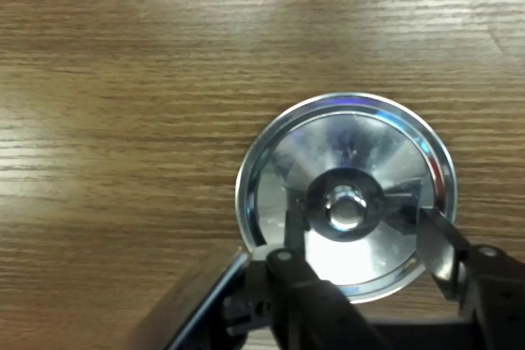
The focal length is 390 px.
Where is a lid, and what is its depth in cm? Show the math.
Position in the image: (348, 155)
Edges: (254, 142), (415, 222)
Size in the image = √((415 - 254)² + (222 - 142)²) = 180 px
Physical size ≈ 8.1 cm
Depth = focal length × physical size / size in the image = 390 × 8.1 / 180 = 17.6 cm
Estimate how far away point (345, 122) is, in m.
0.17
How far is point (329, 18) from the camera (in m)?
0.17
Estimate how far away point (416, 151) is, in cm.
16.8
